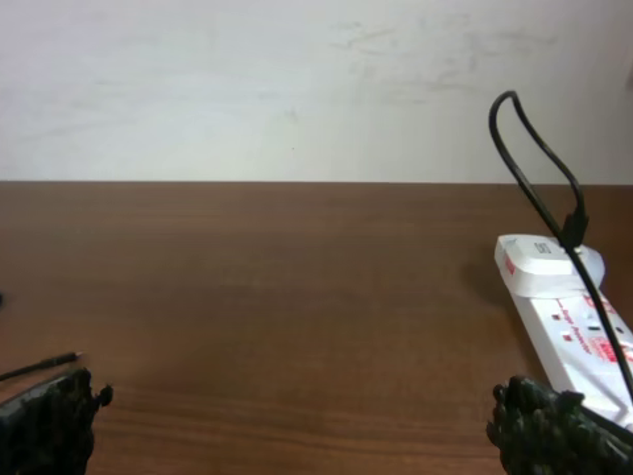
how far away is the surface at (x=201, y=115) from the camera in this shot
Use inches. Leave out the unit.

23.3

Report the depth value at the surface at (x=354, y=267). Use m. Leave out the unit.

0.436

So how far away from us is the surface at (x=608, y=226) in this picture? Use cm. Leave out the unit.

49.8

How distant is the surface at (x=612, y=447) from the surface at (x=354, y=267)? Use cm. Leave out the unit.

37.2

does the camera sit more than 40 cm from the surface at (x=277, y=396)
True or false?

False.

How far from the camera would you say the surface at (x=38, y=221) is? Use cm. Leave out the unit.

54.2

